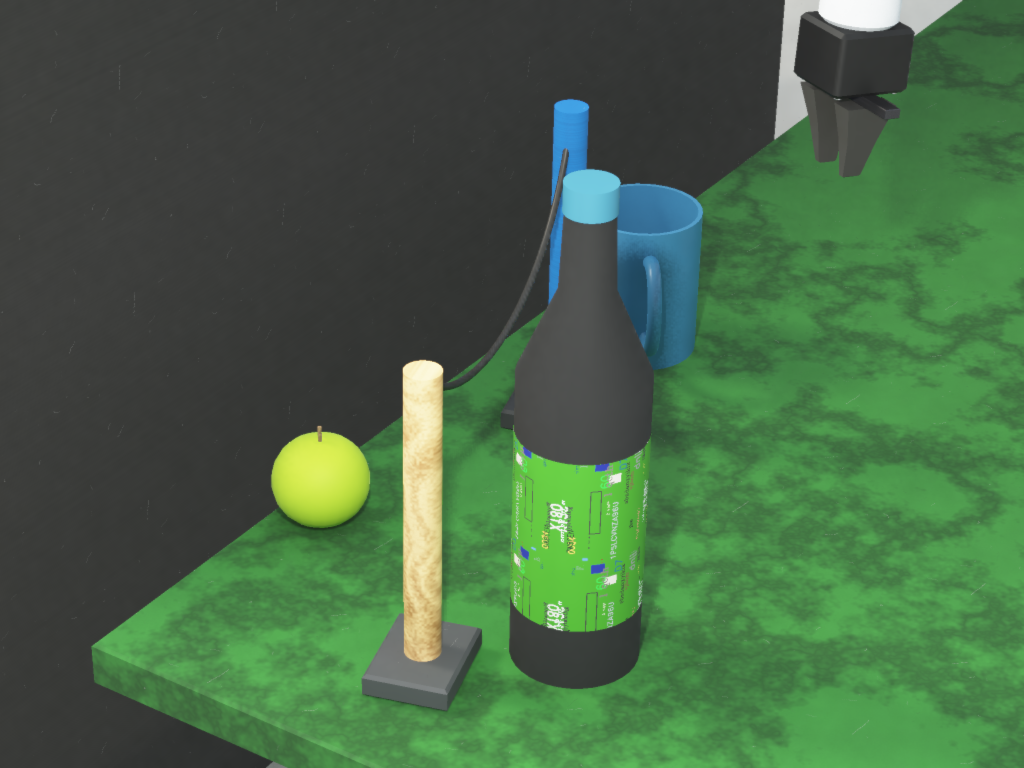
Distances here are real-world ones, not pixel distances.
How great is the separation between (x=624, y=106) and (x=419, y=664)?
4.073 ft

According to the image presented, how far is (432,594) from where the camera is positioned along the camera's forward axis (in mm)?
1403

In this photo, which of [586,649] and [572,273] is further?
[586,649]

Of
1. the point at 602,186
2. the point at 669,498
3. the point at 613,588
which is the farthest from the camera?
the point at 669,498

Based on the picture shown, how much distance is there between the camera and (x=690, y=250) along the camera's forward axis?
5.632 feet

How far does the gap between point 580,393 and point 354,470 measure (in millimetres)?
253

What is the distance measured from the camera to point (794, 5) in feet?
13.183

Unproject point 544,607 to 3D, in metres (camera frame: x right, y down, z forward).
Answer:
(0.018, 0.125, 1.407)

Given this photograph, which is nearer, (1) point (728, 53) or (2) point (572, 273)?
(2) point (572, 273)

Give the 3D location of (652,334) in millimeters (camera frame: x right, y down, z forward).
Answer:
(95, -33, 1691)

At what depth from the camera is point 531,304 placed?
2.520 metres

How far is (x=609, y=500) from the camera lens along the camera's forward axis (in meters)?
1.369

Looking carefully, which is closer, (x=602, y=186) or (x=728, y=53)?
(x=602, y=186)

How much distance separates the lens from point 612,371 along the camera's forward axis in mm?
1337

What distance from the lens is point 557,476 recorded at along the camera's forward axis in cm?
136.1

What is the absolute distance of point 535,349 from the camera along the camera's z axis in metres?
1.350

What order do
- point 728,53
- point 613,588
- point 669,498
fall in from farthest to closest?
1. point 728,53
2. point 669,498
3. point 613,588

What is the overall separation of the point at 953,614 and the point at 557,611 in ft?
0.843

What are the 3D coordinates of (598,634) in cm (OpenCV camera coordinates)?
(4.9, 14.1, 141.3)

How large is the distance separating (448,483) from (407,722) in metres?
0.250

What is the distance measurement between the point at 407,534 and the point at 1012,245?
0.722 m

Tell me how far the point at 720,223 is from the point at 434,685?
0.650 meters

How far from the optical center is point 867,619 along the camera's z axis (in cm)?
149.4
